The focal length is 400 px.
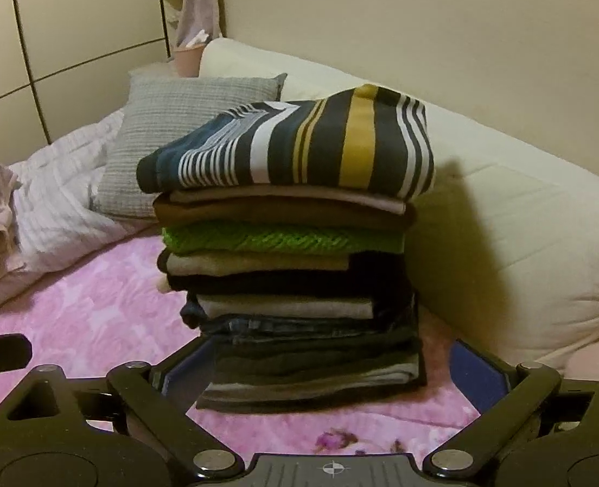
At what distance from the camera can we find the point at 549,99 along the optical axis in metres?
0.579

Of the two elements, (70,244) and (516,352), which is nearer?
(516,352)

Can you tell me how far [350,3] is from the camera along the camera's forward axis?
87.4 centimetres

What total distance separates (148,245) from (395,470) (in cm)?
98.7

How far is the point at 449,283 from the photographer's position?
66.5 cm

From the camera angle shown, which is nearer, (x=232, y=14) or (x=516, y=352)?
(x=516, y=352)

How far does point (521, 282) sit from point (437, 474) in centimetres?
58.7

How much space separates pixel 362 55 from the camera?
36.60 inches

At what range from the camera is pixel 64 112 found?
1.789m

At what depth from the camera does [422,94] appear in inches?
32.51

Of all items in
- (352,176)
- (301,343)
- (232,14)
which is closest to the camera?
(352,176)

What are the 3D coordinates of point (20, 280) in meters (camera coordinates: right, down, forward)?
(-0.666, 0.087, 0.797)

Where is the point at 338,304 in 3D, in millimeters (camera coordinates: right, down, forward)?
(49, 77, 508)

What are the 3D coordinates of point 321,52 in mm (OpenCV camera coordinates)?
(56, -539, 1057)

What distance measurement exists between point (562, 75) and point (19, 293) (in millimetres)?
1248

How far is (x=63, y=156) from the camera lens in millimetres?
1113

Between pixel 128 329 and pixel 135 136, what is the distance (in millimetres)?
447

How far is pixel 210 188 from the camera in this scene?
43.5 centimetres

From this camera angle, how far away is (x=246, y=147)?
0.411 metres

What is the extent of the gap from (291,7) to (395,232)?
3.088 ft

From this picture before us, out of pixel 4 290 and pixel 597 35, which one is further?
pixel 4 290

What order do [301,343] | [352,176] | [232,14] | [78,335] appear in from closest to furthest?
[352,176] < [301,343] < [78,335] < [232,14]

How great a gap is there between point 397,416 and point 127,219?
75.7 centimetres
